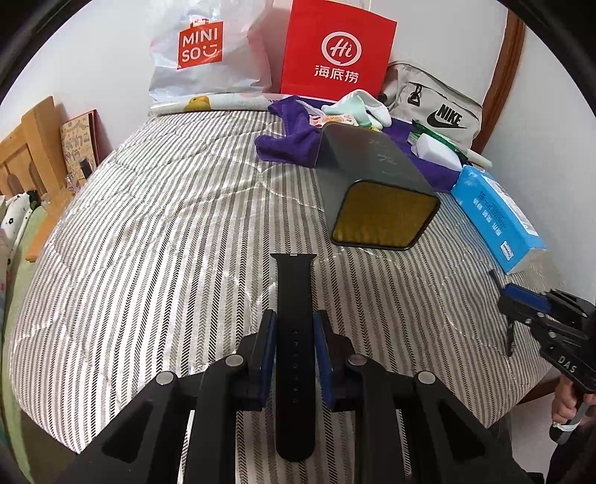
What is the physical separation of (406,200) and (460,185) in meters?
0.21

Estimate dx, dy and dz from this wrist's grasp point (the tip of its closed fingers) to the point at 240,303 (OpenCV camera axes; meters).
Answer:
(-0.034, -0.006, 0.009)

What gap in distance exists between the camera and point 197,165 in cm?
22.9

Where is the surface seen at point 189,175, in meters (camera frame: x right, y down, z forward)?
(-0.111, -0.087, 0.215)

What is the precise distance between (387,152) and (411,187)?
54 mm

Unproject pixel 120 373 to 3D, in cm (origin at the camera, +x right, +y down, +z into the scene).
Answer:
(-10.6, 7.0, 9.5)

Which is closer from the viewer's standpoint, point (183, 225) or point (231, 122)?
point (183, 225)

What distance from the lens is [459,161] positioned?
288 millimetres

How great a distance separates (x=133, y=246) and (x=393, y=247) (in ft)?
0.71

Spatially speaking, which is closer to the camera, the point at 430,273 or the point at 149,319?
the point at 149,319

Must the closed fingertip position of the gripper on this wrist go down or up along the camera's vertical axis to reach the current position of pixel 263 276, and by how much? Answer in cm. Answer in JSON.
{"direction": "up", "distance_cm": 2.2}

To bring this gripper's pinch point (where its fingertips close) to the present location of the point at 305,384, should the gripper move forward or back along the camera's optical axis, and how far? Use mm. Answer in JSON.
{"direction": "back", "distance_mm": 26}

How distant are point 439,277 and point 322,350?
14.9cm

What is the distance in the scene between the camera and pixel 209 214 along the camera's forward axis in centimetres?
18.4

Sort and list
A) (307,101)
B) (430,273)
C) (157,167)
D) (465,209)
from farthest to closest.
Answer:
(307,101)
(465,209)
(157,167)
(430,273)

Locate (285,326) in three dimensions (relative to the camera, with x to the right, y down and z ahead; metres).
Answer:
(-0.005, 0.038, 0.124)

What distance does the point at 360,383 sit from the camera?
0.226 ft

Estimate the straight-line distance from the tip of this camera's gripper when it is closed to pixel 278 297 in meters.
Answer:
0.01

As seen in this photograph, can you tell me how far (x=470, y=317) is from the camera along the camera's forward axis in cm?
15.5

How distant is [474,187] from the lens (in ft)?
0.76

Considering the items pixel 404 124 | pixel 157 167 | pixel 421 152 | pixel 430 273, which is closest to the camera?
pixel 430 273

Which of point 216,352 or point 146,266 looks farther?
point 146,266

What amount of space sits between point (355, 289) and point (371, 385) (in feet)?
0.32

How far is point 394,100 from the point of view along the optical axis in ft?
1.40

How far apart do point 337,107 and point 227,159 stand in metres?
0.20

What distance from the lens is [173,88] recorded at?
0.30 m

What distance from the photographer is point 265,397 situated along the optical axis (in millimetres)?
68
